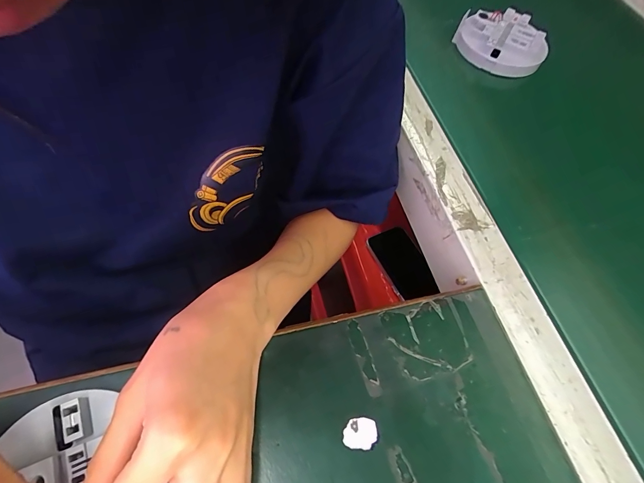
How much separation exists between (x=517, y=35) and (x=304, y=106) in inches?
13.45

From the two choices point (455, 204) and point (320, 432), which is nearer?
point (320, 432)

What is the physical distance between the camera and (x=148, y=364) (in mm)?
162

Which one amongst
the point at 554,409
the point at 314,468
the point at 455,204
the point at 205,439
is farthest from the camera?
the point at 455,204

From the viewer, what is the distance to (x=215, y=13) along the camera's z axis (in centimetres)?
17.2

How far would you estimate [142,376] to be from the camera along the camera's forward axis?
6.27 inches

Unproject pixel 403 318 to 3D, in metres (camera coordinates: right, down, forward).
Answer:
(0.059, 0.056, 0.240)

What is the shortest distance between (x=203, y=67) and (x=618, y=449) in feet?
1.125

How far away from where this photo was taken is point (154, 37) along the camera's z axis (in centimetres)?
16.6

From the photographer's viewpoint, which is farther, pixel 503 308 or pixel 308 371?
pixel 503 308

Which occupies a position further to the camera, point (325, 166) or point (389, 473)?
point (325, 166)

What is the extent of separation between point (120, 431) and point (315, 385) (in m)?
0.112

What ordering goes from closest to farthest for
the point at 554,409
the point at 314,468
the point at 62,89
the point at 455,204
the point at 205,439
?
the point at 205,439 → the point at 62,89 → the point at 314,468 → the point at 554,409 → the point at 455,204

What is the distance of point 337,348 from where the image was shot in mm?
226

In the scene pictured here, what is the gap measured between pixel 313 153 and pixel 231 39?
93 millimetres

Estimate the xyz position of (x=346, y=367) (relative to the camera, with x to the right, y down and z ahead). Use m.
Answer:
(0.016, 0.085, 0.221)

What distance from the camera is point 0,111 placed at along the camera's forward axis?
0.156 metres

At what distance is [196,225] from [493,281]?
23.1 cm

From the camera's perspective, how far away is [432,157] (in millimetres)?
318

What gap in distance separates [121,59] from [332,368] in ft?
0.708

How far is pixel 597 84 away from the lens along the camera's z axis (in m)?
0.646

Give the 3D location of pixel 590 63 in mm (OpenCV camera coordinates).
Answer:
(481, -319, 633)

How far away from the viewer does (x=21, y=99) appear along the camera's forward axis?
157 mm
